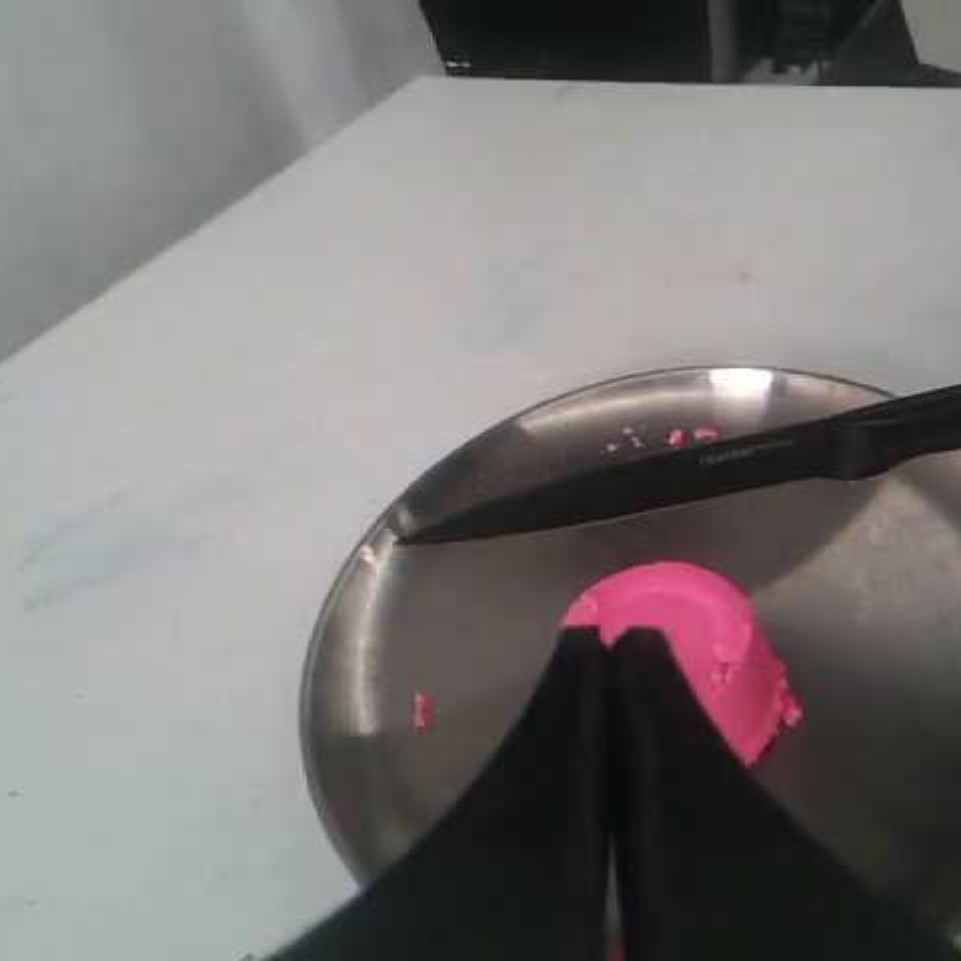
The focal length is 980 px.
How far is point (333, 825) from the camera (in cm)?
30.2
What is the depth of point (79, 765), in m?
0.342
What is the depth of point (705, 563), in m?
0.370
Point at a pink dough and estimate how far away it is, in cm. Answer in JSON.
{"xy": [713, 631], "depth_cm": 30.0}
